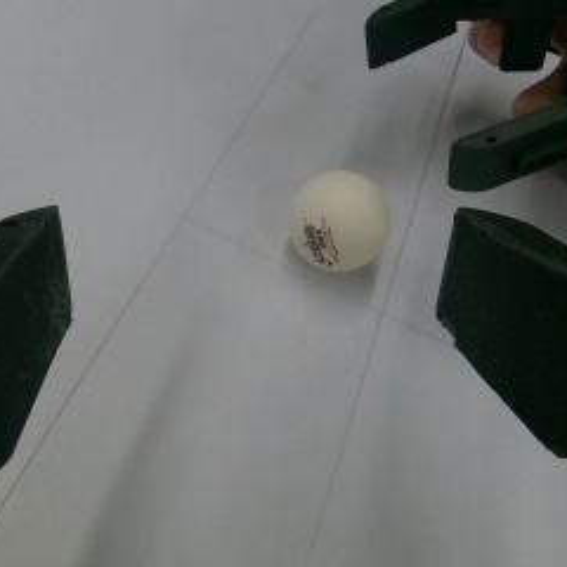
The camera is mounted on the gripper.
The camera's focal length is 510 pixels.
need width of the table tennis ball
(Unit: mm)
About 37 mm.

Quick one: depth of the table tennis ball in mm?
About 189 mm.

